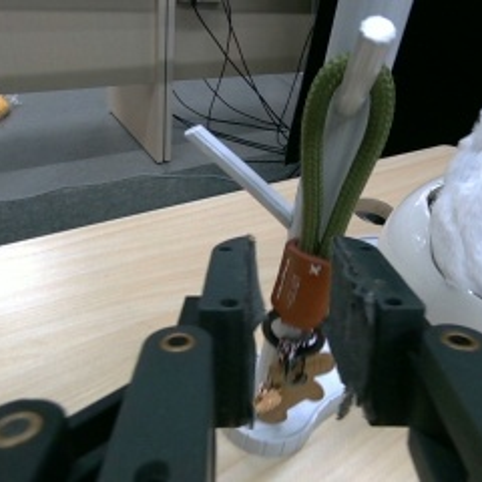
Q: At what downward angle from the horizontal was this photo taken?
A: 37°
